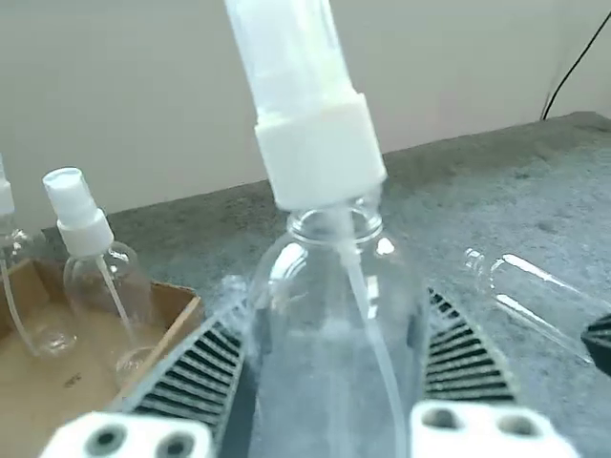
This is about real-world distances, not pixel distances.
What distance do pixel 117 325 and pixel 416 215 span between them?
0.29 m

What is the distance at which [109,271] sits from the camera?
0.779 ft

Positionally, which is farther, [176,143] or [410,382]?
[176,143]

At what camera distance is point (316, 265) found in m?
0.09

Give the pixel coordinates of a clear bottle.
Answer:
(329, 363)

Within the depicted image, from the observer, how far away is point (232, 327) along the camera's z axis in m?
0.10

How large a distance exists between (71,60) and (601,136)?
24.83 inches

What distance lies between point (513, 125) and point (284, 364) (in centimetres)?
61.5

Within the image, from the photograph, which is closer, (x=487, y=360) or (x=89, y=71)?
(x=487, y=360)

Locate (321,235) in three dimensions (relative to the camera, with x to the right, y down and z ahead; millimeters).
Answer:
(3, 2, 89)

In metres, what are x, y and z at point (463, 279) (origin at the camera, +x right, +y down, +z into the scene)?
(0.129, 0.042, 0.352)

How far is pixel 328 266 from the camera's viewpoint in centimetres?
9.2

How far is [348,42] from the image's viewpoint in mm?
467

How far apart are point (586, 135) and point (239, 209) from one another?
0.47 metres

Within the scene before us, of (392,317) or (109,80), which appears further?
(109,80)

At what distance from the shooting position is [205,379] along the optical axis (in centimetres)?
9.4

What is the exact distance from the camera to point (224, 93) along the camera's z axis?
446mm

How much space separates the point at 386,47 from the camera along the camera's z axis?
48.4cm

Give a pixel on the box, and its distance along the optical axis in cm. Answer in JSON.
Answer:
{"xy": [57, 401], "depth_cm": 27.6}
